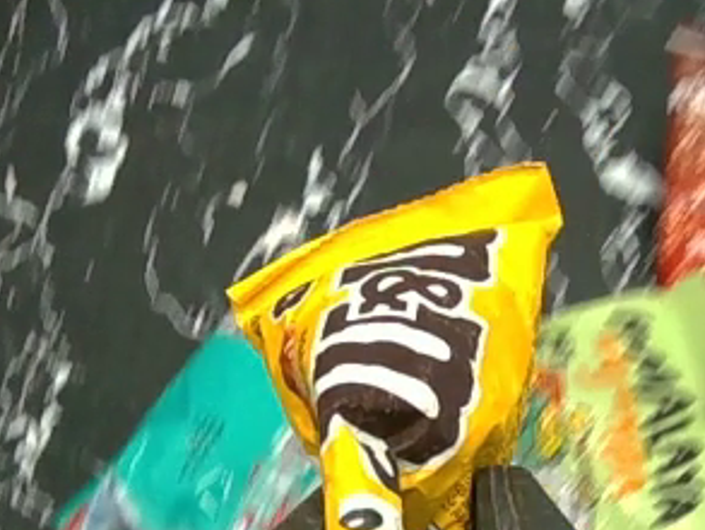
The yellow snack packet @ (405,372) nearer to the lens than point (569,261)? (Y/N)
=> Y
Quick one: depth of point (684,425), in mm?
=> 271 mm
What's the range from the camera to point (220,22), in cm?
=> 43.7 cm
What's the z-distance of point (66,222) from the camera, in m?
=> 0.389 m
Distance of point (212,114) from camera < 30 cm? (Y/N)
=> N
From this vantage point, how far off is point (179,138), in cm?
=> 40.7 cm
